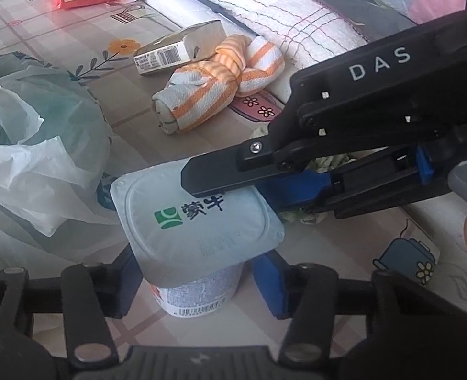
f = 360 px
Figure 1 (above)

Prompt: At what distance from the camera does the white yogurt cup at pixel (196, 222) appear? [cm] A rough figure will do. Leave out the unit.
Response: 14

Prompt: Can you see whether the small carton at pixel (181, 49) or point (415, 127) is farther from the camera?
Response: small carton at pixel (181, 49)

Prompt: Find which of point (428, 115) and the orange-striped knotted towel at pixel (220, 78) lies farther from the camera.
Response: orange-striped knotted towel at pixel (220, 78)

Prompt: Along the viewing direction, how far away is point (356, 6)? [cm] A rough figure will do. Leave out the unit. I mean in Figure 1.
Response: 47

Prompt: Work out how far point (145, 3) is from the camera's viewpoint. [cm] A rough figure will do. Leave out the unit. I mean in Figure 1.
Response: 47

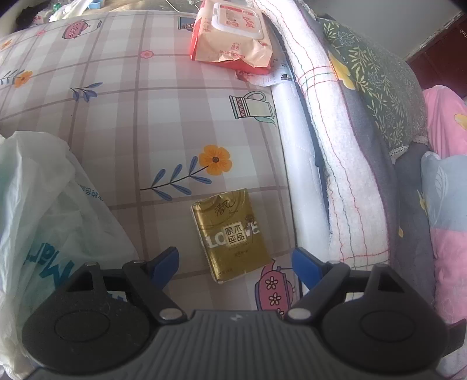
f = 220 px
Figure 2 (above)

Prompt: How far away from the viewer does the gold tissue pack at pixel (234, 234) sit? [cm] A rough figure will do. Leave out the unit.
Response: 19

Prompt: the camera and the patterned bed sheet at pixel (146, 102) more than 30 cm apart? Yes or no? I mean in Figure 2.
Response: no

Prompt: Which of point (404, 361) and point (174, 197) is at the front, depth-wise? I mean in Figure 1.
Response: point (404, 361)

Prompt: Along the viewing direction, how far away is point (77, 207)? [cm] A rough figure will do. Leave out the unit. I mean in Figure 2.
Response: 13

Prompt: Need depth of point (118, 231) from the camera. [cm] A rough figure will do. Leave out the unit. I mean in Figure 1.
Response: 19

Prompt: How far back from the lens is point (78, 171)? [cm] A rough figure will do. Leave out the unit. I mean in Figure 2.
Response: 16

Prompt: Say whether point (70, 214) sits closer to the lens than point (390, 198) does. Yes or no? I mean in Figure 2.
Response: yes

